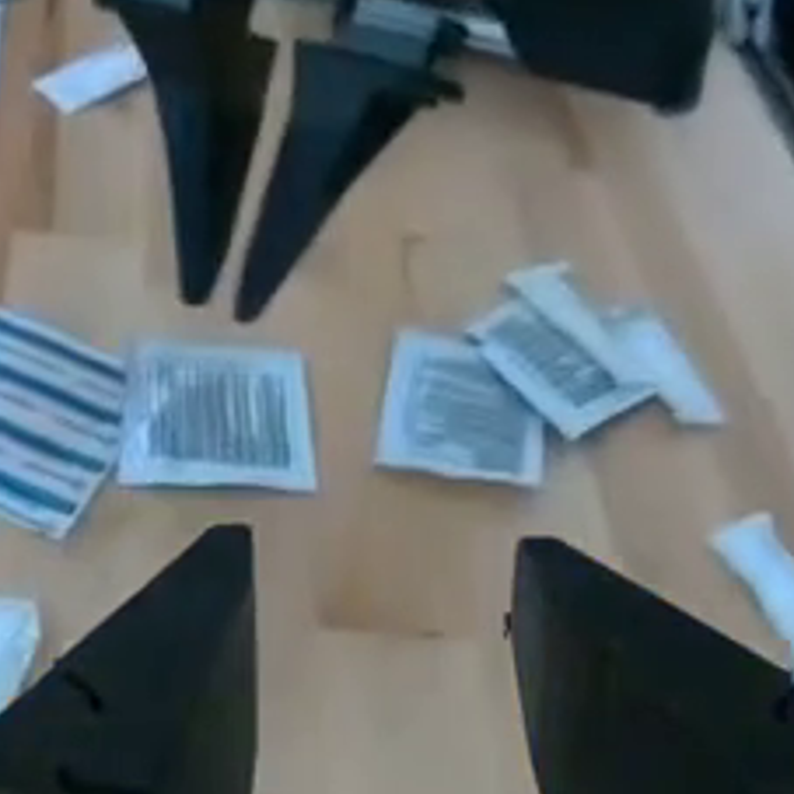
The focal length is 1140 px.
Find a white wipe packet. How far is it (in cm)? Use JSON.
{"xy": [222, 397], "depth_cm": 33.0}
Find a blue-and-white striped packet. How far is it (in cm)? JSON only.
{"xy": [1, 431], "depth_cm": 31.0}
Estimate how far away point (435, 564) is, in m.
0.31
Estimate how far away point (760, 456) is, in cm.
35.5
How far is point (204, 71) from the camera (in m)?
0.27
